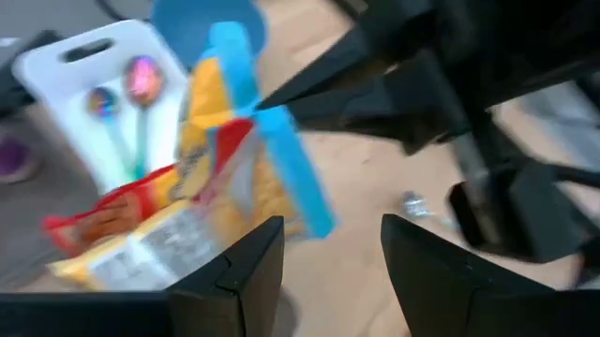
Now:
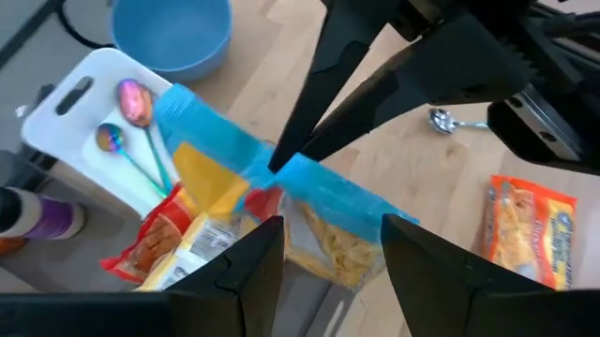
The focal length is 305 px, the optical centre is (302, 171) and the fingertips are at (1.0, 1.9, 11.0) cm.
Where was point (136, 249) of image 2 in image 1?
[86, 219]
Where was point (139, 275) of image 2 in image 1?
[76, 247]
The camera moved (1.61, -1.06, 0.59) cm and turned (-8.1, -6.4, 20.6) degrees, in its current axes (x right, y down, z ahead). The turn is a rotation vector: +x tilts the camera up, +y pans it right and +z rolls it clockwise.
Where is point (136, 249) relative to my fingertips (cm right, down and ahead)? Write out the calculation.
Match in image 1: (86, 219)
Lens distortion: small
With the camera's turn undone = (86, 219) rotated by (8.1, 6.4, -20.6) degrees = (158, 235)
Shift in x = 158 - 136 = 22 px
Pixels from centre = 158 - 302 = -144 px
Depth = (focal length × move right - pixels from centre × move ahead) / shift = (305 × 1.61 - (-144) × 0.59) / 22 = (491.05 - (-84.96)) / 22 = 576.01 / 22 = 26.2 cm
Right of the camera ≈ -14.4 cm
Down from the camera ≈ 6.8 cm
From the fingertips = (right, down, depth) - fingertips = (-14.4, 6.8, 26.2) - (1.0, 1.9, 11.0) = (-15.4, 4.9, 15.2) cm
Is that point where the fingertips would close? no
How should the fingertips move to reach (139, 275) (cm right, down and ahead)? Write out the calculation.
Match in image 1: (76, 247)
Lens distortion: small
With the camera's turn undone = (76, 247) rotated by (8.1, 6.4, -20.6) degrees = (160, 261)
Shift in x = 160 - 139 = 21 px
Pixels from centre = 160 - 302 = -142 px
Depth = (focal length × move right - pixels from centre × move ahead) / shift = (305 × 1.61 - (-142) × 0.59) / 21 = (491.05 - (-83.78)) / 21 = 574.83 / 21 = 27.4 cm
Right of the camera ≈ -14.8 cm
Down from the camera ≈ 9.5 cm
From the fingertips = (right, down, depth) - fingertips = (-14.8, 9.5, 27.4) - (1.0, 1.9, 11.0) = (-15.8, 7.6, 16.4) cm
Is that point where the fingertips would close? no
